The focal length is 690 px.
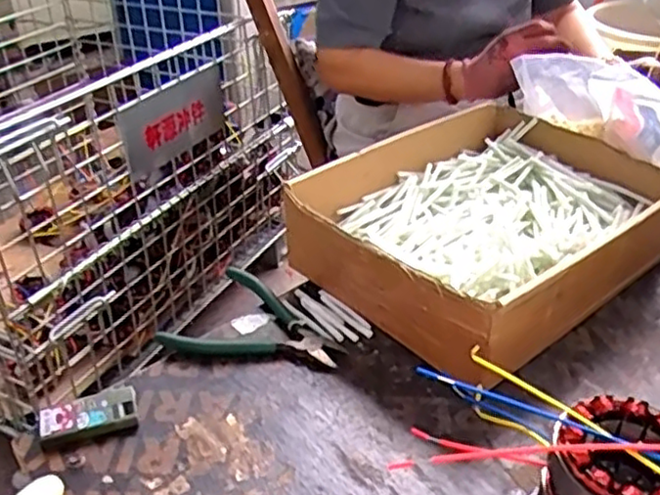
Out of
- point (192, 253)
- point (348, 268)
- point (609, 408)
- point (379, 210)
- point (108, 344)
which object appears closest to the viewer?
point (609, 408)

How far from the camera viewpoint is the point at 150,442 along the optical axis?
1.611ft

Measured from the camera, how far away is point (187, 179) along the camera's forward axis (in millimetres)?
1185

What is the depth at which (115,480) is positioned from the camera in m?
0.463

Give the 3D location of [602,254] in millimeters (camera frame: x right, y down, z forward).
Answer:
(218, 6, 549)

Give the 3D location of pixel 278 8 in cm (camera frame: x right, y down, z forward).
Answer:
(-9.3, -42.7, 123.3)

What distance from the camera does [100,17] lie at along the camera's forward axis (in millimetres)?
1625

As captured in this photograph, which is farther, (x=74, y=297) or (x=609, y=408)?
(x=74, y=297)

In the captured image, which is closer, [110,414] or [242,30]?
[110,414]

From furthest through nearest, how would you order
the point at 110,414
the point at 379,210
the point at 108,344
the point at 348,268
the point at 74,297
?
the point at 108,344 → the point at 74,297 → the point at 379,210 → the point at 348,268 → the point at 110,414

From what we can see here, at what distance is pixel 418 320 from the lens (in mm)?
522

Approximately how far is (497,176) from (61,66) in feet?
4.651

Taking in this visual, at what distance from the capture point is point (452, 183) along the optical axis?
703 mm

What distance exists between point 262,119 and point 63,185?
21.48 inches

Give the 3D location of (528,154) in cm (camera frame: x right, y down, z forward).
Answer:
(21.5, -10.1, 74.3)

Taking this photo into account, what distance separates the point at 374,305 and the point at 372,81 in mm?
523

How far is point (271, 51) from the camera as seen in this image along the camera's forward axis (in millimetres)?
1221

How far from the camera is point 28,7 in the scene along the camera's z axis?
150.6 cm

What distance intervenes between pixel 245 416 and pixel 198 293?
2.805 feet

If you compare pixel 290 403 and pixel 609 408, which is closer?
pixel 609 408

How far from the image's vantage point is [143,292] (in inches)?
46.37

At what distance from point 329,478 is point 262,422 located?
6.8 centimetres

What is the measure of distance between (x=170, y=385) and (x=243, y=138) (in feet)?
2.770
